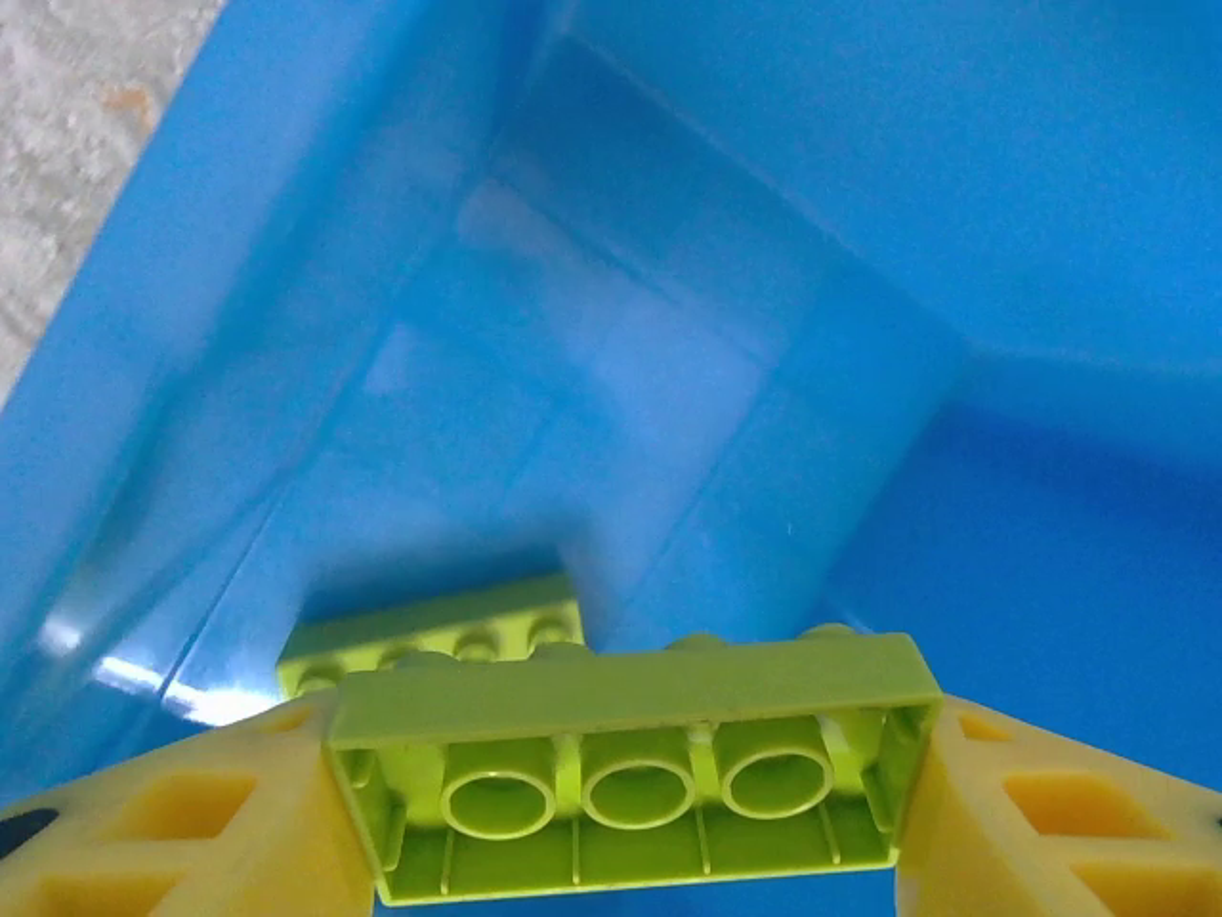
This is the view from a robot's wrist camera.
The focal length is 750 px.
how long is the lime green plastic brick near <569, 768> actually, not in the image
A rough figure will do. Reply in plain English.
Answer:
About 0.06 metres.
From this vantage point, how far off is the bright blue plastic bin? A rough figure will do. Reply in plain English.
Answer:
About 0.18 metres from the camera.
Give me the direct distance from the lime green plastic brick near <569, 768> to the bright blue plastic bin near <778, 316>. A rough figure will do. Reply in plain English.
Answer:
~0.13 metres
